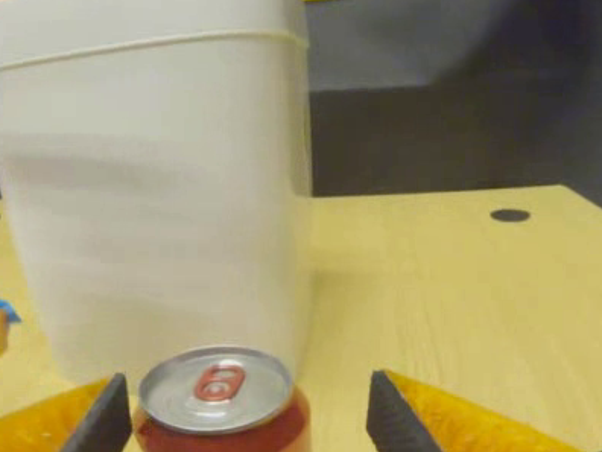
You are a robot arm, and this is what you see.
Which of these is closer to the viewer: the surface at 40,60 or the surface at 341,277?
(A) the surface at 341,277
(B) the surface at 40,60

(B) the surface at 40,60

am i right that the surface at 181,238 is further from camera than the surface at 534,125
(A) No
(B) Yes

(A) No

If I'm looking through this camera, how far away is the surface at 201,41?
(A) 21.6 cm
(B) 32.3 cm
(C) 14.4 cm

(A) 21.6 cm

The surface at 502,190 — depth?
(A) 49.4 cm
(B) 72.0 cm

(B) 72.0 cm

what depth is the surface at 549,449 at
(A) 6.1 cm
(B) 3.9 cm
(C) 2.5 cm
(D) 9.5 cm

(D) 9.5 cm

